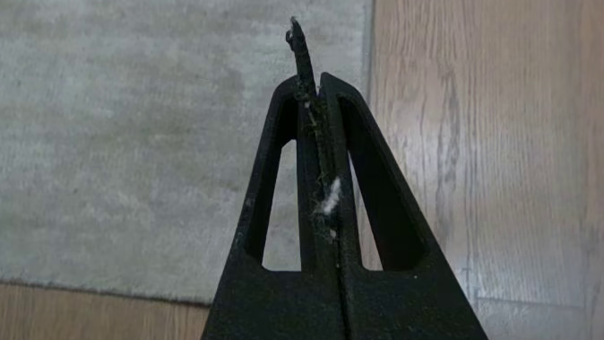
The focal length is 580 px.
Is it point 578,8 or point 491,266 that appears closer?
point 491,266

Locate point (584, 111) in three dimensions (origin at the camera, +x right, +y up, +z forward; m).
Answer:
(0.363, 0.076, 0.762)

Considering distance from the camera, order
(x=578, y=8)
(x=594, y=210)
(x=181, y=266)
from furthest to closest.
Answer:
(x=578, y=8)
(x=594, y=210)
(x=181, y=266)

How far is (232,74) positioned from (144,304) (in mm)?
301

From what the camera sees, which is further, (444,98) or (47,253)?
(444,98)

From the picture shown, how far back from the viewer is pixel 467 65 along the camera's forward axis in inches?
30.22

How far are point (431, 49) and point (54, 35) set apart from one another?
50.1 cm

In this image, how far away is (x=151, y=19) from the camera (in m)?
0.745

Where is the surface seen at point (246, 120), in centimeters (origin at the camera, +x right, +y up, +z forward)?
(-7.0, 6.2, 71.9)

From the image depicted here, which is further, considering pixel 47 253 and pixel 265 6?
pixel 265 6

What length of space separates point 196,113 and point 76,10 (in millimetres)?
222

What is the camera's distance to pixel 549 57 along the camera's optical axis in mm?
777

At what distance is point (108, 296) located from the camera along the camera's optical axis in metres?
0.672

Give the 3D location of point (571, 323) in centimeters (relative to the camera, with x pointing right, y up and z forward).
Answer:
(31.0, -17.6, 70.1)

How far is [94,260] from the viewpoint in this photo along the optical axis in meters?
0.672

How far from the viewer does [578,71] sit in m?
0.775

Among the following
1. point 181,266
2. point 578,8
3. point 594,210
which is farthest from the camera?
point 578,8

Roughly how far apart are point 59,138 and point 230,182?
8.78 inches

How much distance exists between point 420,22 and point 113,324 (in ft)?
1.785

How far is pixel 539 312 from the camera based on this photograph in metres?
0.702

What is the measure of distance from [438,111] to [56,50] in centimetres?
50.4

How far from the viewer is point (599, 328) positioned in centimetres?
70.1

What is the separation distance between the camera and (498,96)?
759 millimetres
